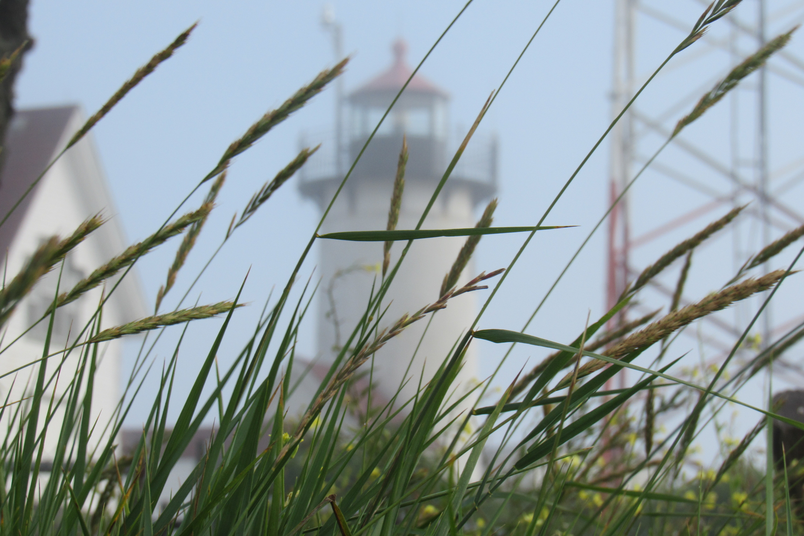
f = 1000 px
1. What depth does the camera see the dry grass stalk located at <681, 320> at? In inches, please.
The camera is 24.4 inches from the dry grass stalk located at <681, 320>.
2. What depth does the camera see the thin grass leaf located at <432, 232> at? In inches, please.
It's about 24.5 inches away.
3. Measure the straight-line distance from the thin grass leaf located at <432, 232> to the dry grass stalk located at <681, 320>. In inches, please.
I get 6.5 inches.
